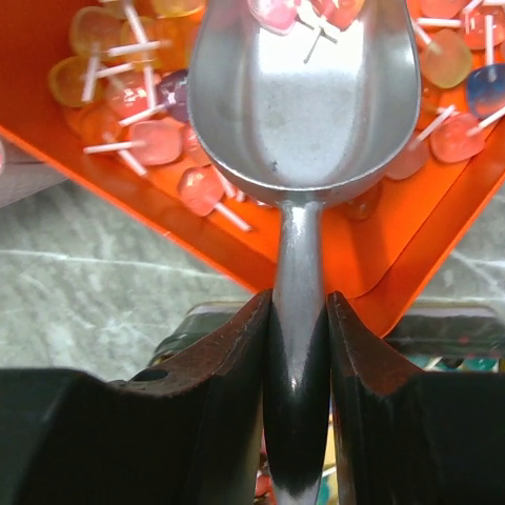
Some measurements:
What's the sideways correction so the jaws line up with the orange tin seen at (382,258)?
Right 3.9 cm
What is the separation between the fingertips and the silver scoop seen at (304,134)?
Roughly 6.2 cm
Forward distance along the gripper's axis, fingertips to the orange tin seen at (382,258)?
Roughly 4.9 cm
